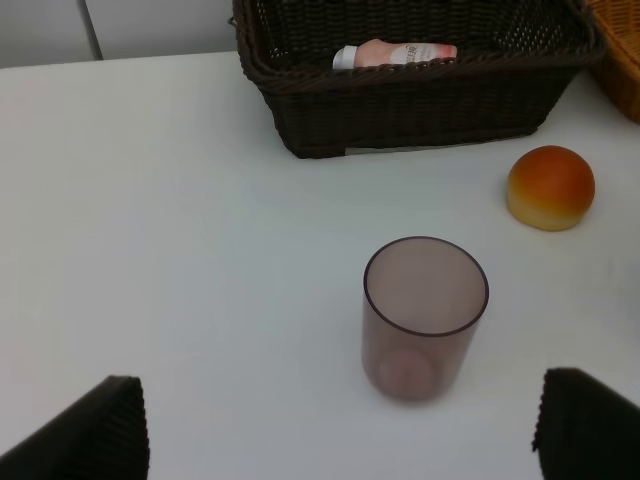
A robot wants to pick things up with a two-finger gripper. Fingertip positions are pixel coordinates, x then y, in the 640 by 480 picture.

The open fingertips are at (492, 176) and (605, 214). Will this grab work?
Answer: No

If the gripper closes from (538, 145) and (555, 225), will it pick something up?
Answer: No

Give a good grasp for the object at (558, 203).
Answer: [[489, 182], [603, 184]]

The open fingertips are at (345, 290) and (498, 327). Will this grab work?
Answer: Yes

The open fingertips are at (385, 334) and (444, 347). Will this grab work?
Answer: No

